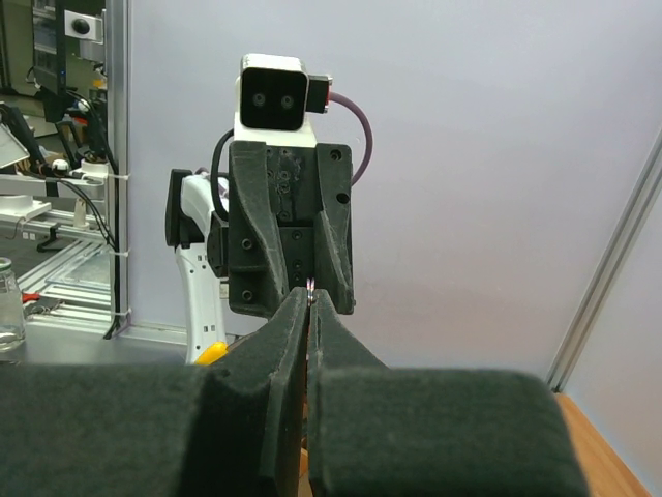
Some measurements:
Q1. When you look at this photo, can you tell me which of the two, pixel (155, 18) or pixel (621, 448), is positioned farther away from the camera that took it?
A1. pixel (621, 448)

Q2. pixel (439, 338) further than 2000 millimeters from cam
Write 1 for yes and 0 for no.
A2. 0

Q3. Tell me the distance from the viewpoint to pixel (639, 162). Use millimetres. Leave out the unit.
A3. 796

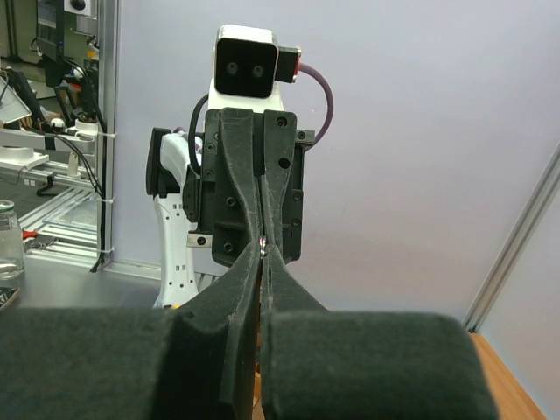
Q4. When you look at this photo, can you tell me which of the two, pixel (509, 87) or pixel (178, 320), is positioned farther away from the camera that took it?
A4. pixel (509, 87)

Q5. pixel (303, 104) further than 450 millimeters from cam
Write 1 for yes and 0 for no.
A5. 1

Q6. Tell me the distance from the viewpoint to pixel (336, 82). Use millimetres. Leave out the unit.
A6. 726

